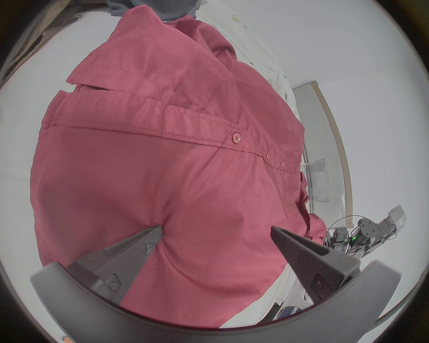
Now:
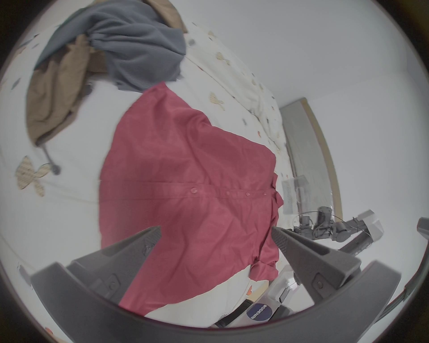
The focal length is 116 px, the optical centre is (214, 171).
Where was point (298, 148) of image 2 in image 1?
[310, 132]
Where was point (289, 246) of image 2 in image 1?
on the gripper
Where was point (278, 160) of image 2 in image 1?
hidden
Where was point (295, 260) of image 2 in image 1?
on the gripper
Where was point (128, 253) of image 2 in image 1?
on the gripper
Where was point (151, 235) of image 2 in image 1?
on the gripper
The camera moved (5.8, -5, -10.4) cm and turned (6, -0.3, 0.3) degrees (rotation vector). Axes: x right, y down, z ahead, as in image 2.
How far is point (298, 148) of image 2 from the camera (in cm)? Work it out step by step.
Match in image 1: (310, 132)
Lens distortion: too large to triangulate
Estimated depth ≈ 101.5 cm
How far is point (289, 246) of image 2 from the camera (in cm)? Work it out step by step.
Match in image 1: it moves with the camera, so can't triangulate
Estimated depth ≈ 6.1 cm
